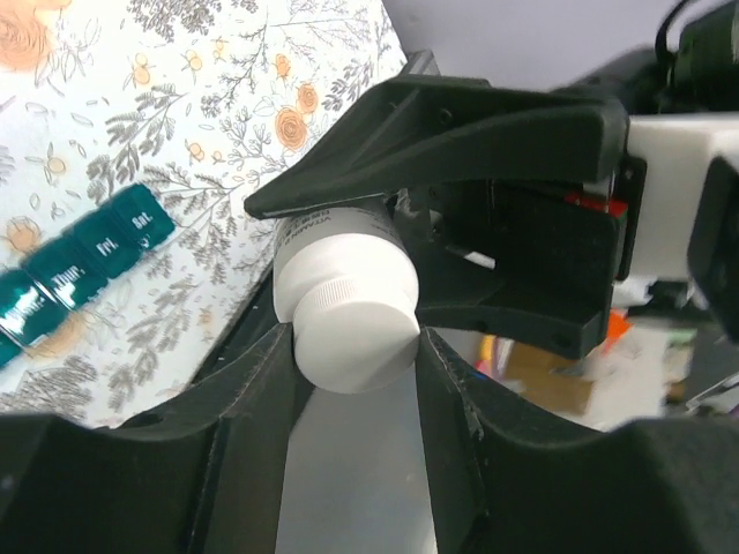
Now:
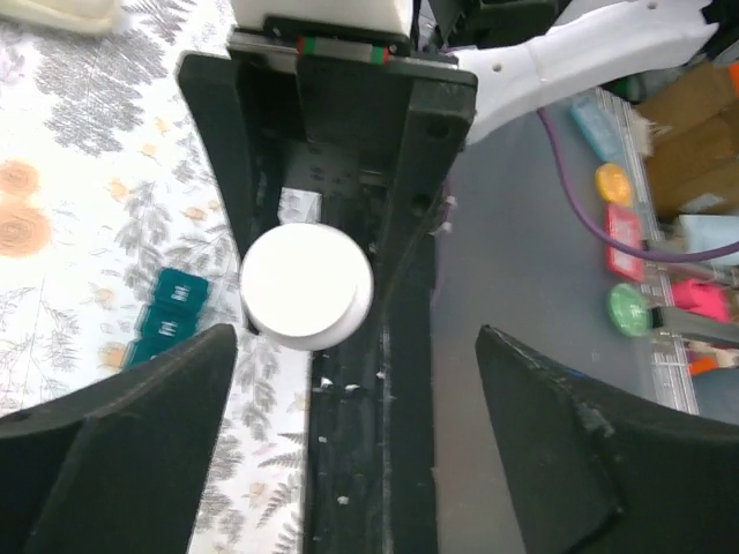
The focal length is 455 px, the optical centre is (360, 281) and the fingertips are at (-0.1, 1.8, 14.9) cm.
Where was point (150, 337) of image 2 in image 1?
[84, 246]
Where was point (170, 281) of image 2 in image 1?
[136, 199]
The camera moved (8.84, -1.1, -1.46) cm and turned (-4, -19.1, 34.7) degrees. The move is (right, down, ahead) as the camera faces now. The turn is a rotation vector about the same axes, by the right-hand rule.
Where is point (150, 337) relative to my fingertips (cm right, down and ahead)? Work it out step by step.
Match in image 1: (84, 246)
Lens distortion: small
Corrected for the turn = (84, 246) rotated by (4, 19.1, -34.7) degrees = (271, 324)
Disparity in x = 271 - 150 = 121 px
Pixels from centre = 271 - 360 = -89 px
Depth = (focal length * move right - pixels from centre * move ahead) / disparity = (455 * 8.84 - (-89) * (-1.46)) / 121 = (4022.2 - 129.94) / 121 = 3892.26 / 121 = 32.2 cm
Right of the camera = (x - centre x) * depth / focal length = (150 - 360) * 32.2 / 455 = -14.9 cm
Down from the camera = (y - centre y) * depth / focal length = (337 - 281) * 32.2 / 455 = 4.0 cm
From the fingertips = (right, down, depth) - fingertips = (-14.9, 4.0, 32.2) - (-0.1, 1.8, 14.9) = (-14.8, 2.2, 17.3) cm
If I closed now, would that point be between the fingertips? no
